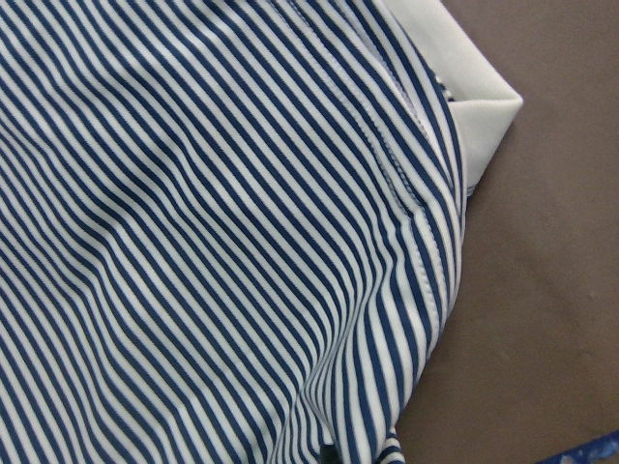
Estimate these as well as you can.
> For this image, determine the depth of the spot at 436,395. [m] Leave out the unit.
0.189
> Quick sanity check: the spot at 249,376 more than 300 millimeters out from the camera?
no
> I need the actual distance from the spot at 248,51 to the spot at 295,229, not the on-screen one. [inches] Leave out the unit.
3.0
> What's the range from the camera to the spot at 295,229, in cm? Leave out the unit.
18.1
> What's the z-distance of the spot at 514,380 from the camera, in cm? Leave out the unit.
18.5
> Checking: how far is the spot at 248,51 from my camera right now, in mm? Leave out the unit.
184
